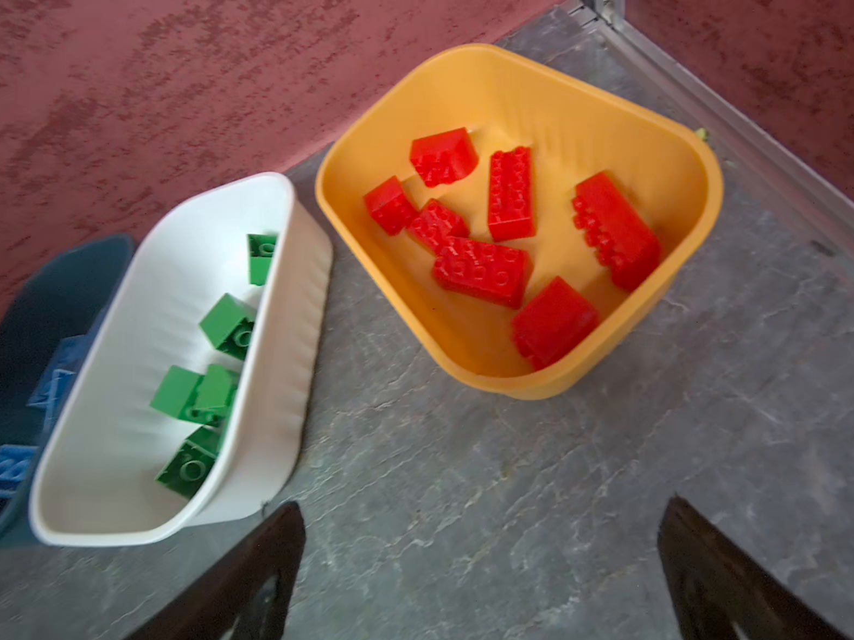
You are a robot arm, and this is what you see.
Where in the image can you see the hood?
not visible
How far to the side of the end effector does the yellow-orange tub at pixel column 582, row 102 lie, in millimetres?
67 millimetres to the right
